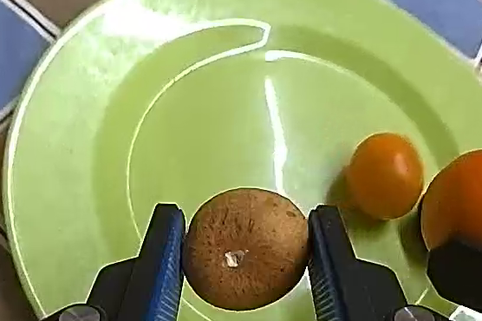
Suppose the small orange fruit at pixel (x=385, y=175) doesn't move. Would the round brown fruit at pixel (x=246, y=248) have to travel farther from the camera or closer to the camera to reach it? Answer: Farther.
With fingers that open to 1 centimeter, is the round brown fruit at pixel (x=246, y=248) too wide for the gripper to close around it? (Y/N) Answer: Y.
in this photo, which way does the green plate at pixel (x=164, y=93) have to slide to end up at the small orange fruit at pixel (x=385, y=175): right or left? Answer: Right.
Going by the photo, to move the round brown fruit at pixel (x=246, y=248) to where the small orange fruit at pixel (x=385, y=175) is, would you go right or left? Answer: Right.
